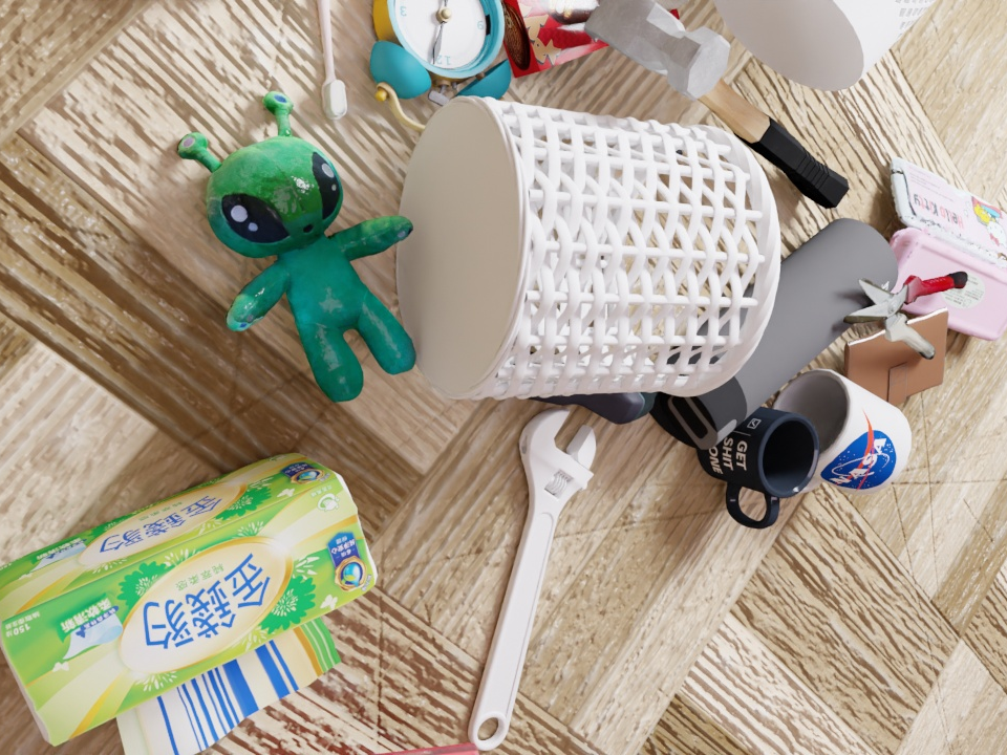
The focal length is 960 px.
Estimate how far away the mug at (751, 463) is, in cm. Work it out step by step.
Edges: (725, 498), (817, 436)
Physical size: about 9.5 cm
Size in pixels = sqrt((817 - 725)^2 + (498 - 436)^2) = 111 px
Depth = focal length * physical size / size in pixels = 960 * 9.5 / 111 = 82.2 cm
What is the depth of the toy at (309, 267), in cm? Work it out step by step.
Edges: (269, 91), (408, 371)
Physical size: about 19.5 cm
Size in pixels = sqrt((408 - 269)^2 + (371 - 91)^2) = 313 px
Depth = focal length * physical size / size in pixels = 960 * 19.5 / 313 = 59.8 cm
